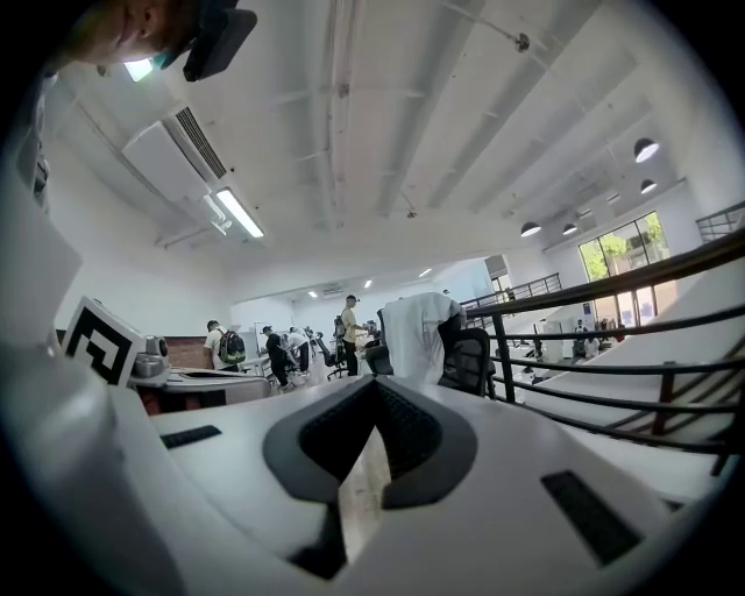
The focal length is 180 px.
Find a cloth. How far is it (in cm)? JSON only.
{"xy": [412, 319], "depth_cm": 55.5}
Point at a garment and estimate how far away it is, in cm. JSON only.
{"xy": [218, 335], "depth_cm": 221.5}
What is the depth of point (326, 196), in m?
2.910
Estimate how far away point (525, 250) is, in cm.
498.4
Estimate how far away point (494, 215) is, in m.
4.770
